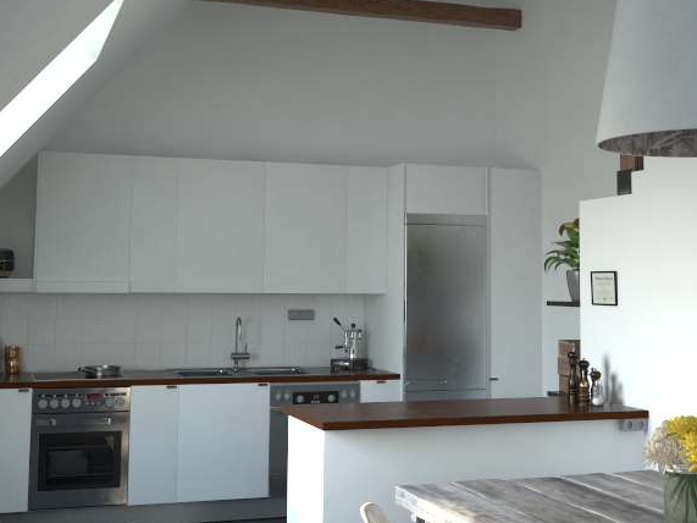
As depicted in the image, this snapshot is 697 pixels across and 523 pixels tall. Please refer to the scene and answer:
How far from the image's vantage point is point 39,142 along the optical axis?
6.49 meters

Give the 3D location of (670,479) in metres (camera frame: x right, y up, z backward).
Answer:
(0.93, -0.63, -3.14)

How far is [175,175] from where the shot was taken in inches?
287

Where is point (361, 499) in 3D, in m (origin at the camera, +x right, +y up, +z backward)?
(0.06, -1.06, -4.97)

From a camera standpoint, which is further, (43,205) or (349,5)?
(349,5)

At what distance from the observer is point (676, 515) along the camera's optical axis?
3119 mm

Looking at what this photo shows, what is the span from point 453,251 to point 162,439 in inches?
91.2

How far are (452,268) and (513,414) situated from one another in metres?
2.49

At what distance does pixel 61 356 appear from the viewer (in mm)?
7514

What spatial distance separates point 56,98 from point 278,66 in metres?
3.08

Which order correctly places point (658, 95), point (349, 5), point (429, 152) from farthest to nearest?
point (429, 152), point (349, 5), point (658, 95)

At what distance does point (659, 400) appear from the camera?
529 cm

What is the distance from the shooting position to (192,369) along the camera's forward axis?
774 centimetres

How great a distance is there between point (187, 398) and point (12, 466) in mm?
1100

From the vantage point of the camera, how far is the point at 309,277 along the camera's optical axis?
24.9ft

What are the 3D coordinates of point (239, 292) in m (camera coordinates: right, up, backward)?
(-0.74, -0.21, -7.43)

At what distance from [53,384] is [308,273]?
72.7 inches

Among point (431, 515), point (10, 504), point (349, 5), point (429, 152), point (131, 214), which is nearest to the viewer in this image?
point (431, 515)

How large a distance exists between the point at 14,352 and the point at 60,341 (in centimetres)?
34

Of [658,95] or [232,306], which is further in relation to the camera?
[232,306]

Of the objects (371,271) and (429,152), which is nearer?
(371,271)

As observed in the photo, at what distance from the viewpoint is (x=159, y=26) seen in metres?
7.08

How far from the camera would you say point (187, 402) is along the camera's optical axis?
7.02 meters
